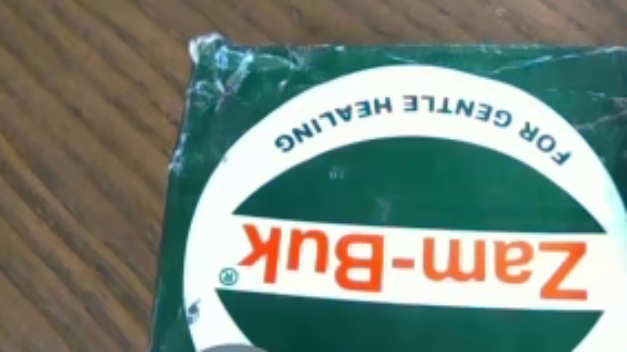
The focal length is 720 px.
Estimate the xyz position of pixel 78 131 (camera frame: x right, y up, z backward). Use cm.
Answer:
(-4.0, 0.8, -12.9)

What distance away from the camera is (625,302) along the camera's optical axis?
0.08m

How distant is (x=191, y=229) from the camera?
0.09 m

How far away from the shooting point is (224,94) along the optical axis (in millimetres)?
93

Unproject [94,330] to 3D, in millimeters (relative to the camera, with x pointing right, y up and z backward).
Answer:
(-34, -24, -114)

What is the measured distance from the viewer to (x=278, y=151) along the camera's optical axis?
89mm

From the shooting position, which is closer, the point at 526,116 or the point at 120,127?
the point at 526,116

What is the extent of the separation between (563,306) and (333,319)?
26 millimetres

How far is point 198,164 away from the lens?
0.295ft

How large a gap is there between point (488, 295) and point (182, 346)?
3.5 centimetres

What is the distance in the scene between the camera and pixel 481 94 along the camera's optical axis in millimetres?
87

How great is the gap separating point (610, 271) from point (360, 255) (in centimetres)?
2.8

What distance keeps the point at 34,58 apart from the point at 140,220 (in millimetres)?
39

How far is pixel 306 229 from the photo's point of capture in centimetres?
8.4

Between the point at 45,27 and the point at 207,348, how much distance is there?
0.274ft

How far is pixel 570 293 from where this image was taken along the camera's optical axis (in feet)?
0.25

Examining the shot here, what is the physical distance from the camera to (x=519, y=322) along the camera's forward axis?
7.7cm

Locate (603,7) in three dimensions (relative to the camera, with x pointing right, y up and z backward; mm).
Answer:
(52, 30, -125)

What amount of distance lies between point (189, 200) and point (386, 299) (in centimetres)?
2.7

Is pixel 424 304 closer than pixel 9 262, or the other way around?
pixel 424 304

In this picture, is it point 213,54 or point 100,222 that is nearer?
point 213,54
